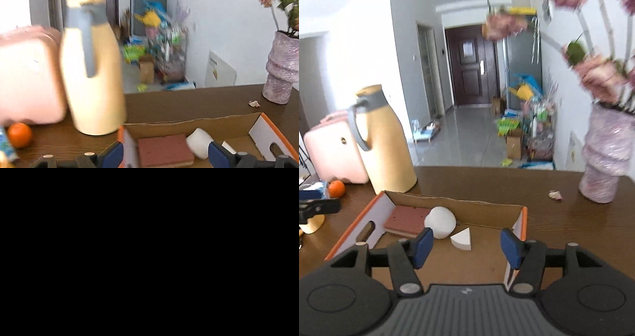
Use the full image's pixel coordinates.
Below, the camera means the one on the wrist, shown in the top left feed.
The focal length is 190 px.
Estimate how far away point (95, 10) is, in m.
0.31
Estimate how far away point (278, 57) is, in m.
0.53
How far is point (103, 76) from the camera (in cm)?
36.5
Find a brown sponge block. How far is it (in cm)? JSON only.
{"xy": [165, 151], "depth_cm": 35.9}
